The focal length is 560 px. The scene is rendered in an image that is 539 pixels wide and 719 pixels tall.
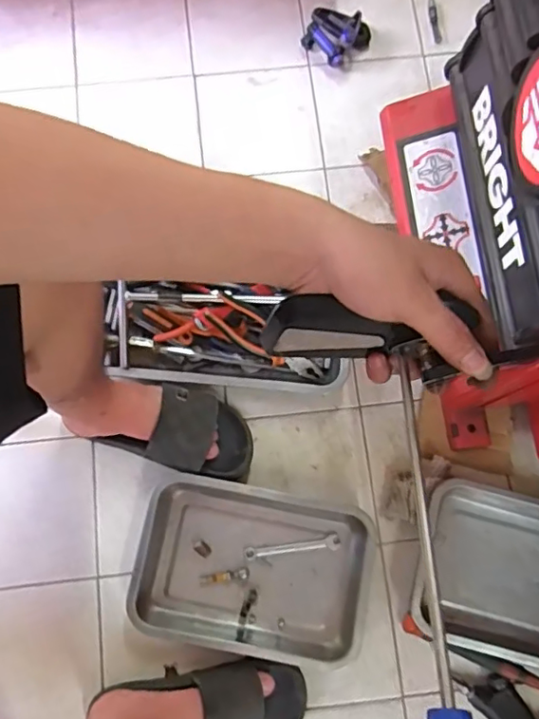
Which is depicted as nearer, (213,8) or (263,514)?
(263,514)

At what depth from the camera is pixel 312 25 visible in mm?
1000

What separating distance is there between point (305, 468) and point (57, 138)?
2.030 ft

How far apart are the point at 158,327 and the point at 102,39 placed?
569 mm

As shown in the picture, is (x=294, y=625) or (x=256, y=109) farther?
(x=256, y=109)

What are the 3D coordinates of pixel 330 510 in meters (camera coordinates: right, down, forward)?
(0.086, 0.214, 0.785)

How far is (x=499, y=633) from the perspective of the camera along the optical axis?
2.450ft

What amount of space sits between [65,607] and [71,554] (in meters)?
0.073

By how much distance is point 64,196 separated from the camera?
286mm

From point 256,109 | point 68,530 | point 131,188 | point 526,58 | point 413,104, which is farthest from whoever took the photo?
point 256,109

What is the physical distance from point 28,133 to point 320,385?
23.52 inches

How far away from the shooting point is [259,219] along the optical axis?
311 millimetres

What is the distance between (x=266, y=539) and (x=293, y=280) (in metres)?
0.549

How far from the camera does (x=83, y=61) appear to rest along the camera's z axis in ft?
3.299

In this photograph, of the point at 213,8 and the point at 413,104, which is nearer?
the point at 413,104

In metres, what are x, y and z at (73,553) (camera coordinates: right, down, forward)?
(-0.279, 0.276, 0.782)

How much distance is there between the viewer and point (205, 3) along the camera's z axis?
1035 mm

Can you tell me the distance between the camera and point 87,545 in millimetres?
784

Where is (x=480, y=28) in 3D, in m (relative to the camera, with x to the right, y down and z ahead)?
(0.207, -0.324, 0.569)

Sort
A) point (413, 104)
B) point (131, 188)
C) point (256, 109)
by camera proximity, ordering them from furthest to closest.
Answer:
point (256, 109), point (413, 104), point (131, 188)

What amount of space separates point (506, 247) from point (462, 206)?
10.5 cm

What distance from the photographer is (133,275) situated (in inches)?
12.86

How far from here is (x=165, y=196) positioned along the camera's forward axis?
0.298 metres
